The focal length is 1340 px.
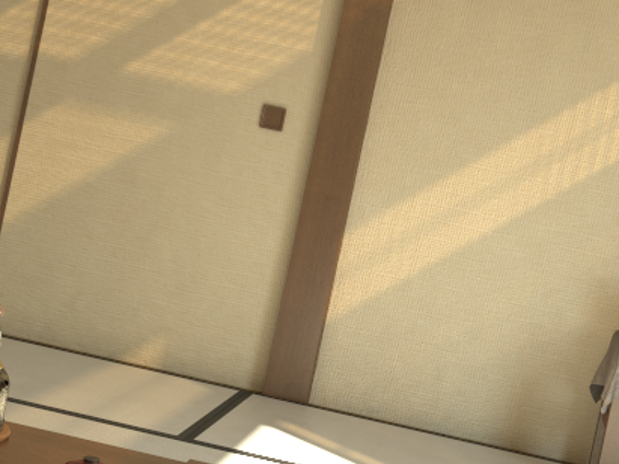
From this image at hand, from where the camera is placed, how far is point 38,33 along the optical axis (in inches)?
231

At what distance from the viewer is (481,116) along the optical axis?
5550 millimetres

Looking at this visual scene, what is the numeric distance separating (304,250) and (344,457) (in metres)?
1.05

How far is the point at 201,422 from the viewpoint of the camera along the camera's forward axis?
5011 millimetres

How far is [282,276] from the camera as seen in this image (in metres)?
5.74

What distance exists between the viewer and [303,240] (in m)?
5.63

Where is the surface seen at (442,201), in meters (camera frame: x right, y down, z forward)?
(0.56, -0.13, 5.60)

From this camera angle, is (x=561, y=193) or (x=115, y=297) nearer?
(x=561, y=193)

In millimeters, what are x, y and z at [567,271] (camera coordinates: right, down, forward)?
(1073, 169, 5515)

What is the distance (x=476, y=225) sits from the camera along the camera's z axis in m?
5.57

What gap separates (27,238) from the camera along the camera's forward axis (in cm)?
593

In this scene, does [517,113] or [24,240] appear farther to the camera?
[24,240]

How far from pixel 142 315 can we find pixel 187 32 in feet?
4.02

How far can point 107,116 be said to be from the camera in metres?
5.84

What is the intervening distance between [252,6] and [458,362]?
1742 mm

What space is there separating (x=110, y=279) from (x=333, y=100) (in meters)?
1.24

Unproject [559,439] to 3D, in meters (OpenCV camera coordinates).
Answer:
(1.04, 0.87, 5.56)

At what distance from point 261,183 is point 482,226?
960mm

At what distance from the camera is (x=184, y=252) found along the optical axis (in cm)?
581

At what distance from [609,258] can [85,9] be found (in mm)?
2476
